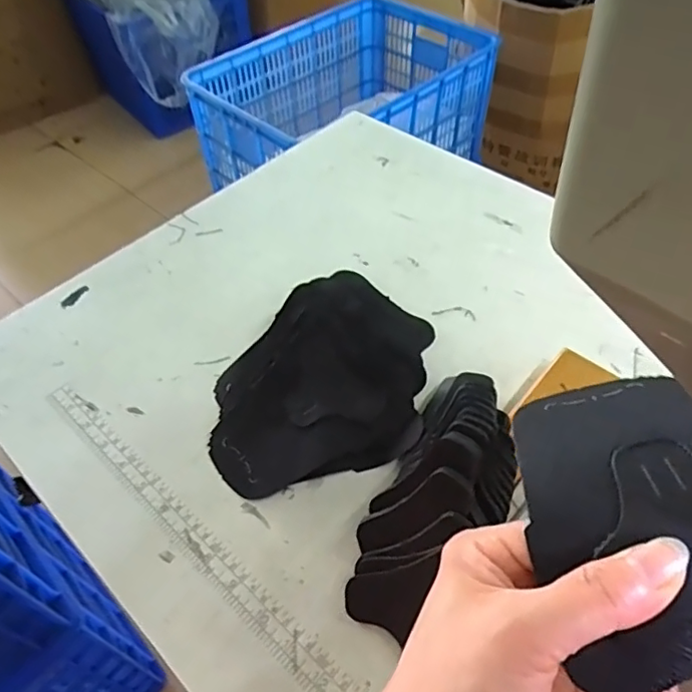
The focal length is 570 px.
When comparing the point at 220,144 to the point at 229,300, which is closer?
the point at 229,300

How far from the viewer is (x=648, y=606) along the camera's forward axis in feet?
0.609

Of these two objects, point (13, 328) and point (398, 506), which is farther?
point (13, 328)

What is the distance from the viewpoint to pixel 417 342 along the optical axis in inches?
19.24

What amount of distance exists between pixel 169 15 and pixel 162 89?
22.4 cm

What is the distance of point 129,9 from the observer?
1.731 metres

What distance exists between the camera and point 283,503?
41.3 cm

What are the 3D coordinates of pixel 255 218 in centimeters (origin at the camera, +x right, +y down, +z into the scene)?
(-9.6, -13.5, 60.5)

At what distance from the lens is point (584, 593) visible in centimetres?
18.6

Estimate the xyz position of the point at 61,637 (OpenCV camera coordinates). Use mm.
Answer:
(-347, 355, 699)

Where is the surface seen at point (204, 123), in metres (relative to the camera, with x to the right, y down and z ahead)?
(-0.304, -0.475, 1.225)

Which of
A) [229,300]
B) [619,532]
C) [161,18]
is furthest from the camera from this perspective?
[161,18]

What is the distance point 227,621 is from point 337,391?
180mm

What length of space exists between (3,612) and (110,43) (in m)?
1.885

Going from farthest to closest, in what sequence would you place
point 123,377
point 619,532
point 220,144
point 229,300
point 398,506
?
point 220,144, point 229,300, point 123,377, point 398,506, point 619,532

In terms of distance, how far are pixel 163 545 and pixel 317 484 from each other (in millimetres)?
113

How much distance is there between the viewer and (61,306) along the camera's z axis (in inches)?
21.31

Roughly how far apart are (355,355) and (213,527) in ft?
0.560

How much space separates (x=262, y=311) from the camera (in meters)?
0.527

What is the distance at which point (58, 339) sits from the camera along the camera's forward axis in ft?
1.683

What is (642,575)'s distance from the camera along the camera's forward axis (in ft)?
0.616

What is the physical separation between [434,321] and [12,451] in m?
0.358
